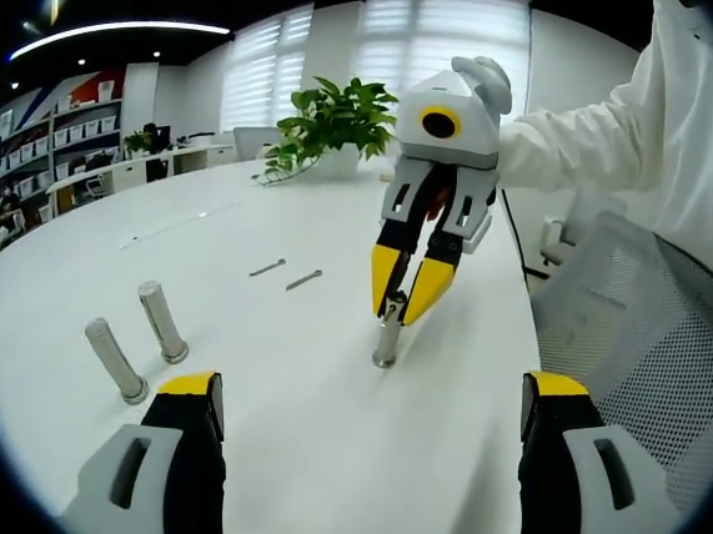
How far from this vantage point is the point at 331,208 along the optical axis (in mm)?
545

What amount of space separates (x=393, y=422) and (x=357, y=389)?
3.6 centimetres

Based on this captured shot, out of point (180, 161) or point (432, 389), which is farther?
point (180, 161)

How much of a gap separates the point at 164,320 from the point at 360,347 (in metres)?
0.157

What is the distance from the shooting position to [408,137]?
0.174 m

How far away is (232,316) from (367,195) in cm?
53.8

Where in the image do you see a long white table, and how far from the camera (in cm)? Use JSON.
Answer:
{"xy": [314, 444], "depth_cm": 13.3}

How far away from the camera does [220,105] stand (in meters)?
3.180

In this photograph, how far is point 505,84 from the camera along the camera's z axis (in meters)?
0.124

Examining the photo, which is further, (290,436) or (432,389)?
(432,389)

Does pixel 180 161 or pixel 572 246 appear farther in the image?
pixel 180 161

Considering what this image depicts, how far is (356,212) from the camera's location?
21.13 inches

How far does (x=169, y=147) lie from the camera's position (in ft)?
8.391

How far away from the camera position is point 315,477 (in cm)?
11.4

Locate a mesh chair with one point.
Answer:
(638, 320)

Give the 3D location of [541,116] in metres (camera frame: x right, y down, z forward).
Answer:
(0.205, -0.169, 0.208)

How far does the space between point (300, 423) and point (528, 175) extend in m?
0.305

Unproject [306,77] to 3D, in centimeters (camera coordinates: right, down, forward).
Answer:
(-59.2, -213.3, 241.2)

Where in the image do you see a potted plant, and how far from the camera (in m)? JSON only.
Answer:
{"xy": [332, 120], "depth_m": 0.709}

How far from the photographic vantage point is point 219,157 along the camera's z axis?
8.562ft
